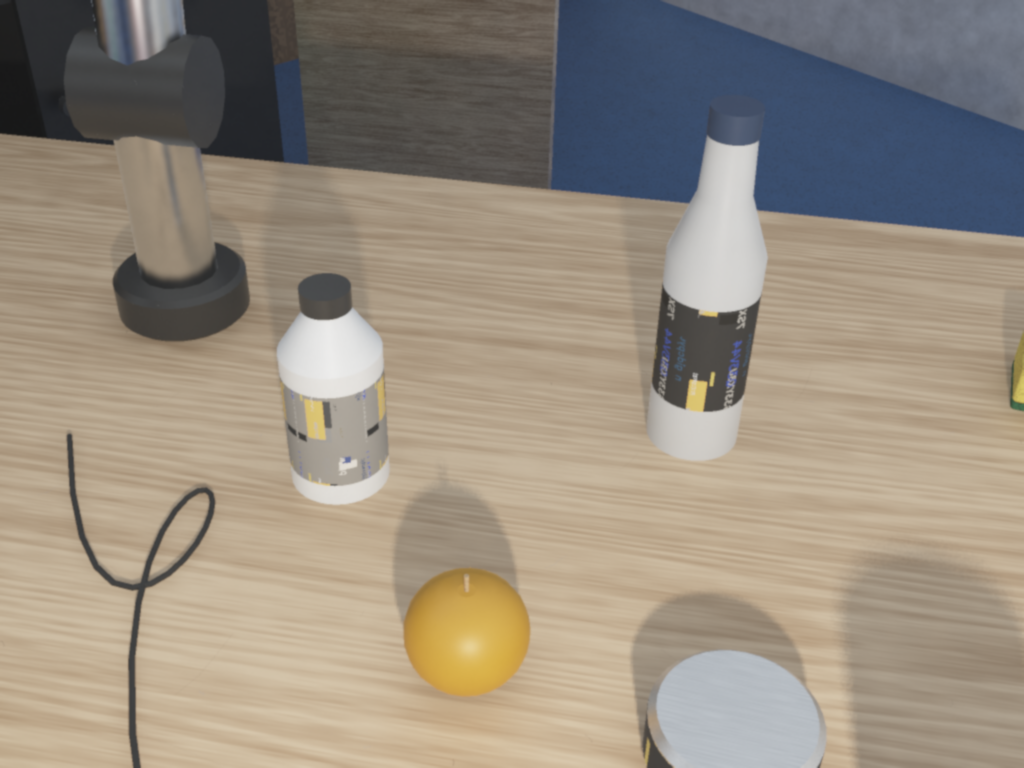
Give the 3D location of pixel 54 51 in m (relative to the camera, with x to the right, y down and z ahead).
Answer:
(-0.556, -0.404, 1.434)

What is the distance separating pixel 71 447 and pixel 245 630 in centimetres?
20.2

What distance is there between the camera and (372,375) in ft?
2.25

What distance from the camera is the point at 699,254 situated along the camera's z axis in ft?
2.24

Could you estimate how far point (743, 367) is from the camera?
2.403 feet

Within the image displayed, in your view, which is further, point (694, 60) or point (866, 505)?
point (694, 60)

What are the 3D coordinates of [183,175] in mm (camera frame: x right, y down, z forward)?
(-225, -143, 808)

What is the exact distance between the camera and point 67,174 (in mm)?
1068

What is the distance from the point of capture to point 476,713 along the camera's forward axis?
0.60m

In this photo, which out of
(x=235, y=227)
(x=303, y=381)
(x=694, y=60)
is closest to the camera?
(x=303, y=381)

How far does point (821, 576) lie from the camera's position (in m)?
0.68

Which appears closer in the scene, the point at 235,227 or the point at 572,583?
the point at 572,583

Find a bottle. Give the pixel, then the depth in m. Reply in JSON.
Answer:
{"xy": [333, 395], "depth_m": 0.675}

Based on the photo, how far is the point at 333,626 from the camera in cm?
64.7

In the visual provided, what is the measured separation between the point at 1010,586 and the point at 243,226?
0.65 metres

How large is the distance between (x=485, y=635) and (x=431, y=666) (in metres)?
0.03

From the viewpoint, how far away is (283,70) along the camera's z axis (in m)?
3.25

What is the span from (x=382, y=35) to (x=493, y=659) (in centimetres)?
201.0
